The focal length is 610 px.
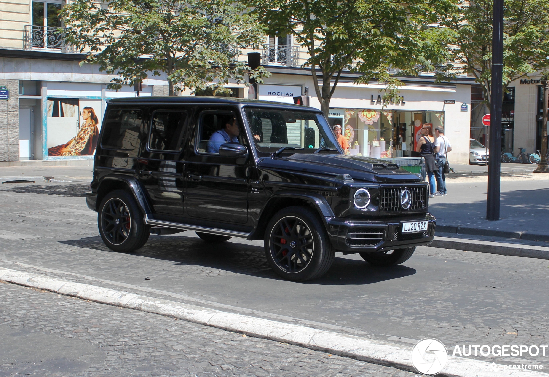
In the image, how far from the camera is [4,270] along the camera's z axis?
6277 millimetres

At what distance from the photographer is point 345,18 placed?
663 inches

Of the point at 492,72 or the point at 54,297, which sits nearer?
the point at 54,297

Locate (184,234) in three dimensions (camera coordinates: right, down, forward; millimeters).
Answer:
(-1445, 739, 9844)

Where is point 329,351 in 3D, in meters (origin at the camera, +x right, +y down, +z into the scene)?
(0.37, 1.09, 4.14)

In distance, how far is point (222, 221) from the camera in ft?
22.5

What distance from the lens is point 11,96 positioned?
2408cm

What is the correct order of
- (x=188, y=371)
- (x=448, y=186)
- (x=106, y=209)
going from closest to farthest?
(x=188, y=371) < (x=106, y=209) < (x=448, y=186)

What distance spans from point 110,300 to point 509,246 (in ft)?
18.3

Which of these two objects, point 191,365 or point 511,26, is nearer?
point 191,365

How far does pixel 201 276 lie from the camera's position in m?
6.55

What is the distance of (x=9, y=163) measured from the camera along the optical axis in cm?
2430

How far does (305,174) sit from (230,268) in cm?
159

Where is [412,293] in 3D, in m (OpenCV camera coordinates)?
(1.32, 1.00, 5.91)

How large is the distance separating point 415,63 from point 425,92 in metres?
14.8

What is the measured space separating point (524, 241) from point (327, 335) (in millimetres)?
5703

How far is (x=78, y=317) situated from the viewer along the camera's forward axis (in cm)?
492

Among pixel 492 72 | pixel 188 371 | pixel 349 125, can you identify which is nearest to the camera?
pixel 188 371

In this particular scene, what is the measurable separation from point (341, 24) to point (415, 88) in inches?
655

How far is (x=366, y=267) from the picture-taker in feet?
23.8

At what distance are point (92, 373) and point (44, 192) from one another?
45.0 feet

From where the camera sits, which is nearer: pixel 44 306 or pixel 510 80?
pixel 44 306

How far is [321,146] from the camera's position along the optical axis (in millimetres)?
7309
